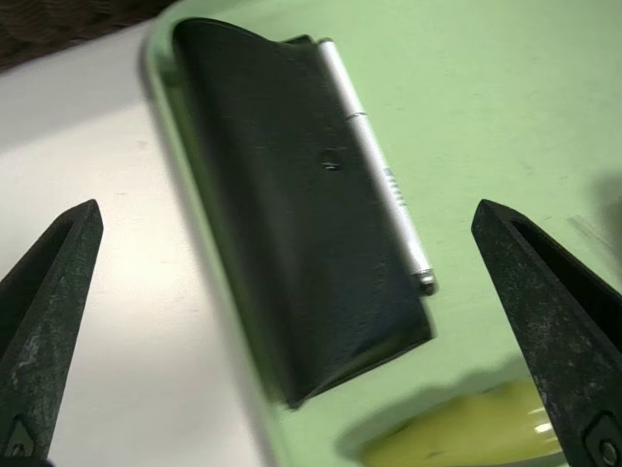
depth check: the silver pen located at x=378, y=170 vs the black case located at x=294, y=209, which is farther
the silver pen
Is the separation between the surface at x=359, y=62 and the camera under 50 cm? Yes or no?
yes
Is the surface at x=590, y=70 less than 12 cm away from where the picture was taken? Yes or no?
no
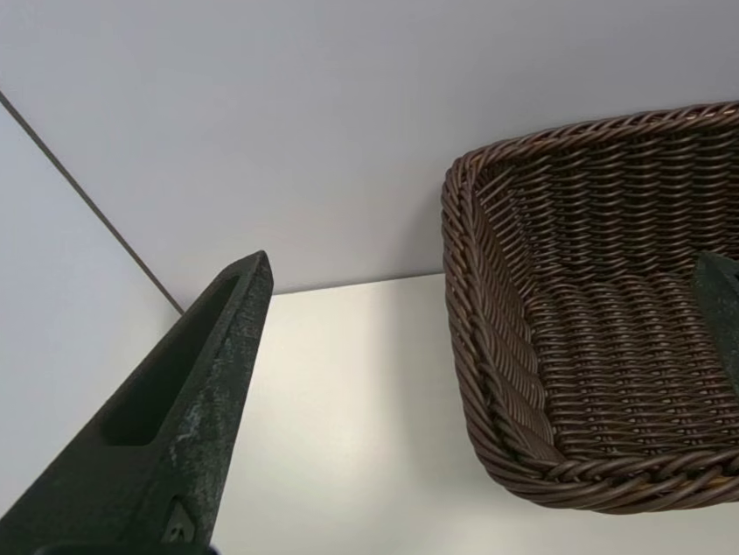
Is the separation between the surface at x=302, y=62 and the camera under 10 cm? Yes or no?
no
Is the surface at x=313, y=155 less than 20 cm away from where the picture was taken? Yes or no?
no
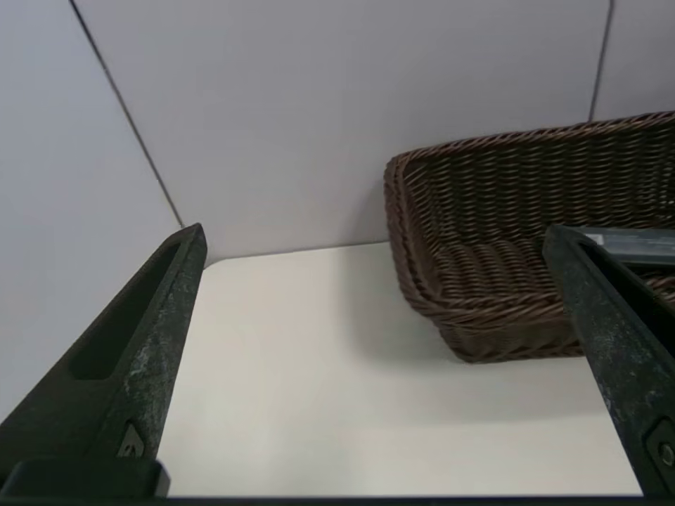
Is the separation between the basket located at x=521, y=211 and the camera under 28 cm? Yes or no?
no
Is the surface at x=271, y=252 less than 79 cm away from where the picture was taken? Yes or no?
yes
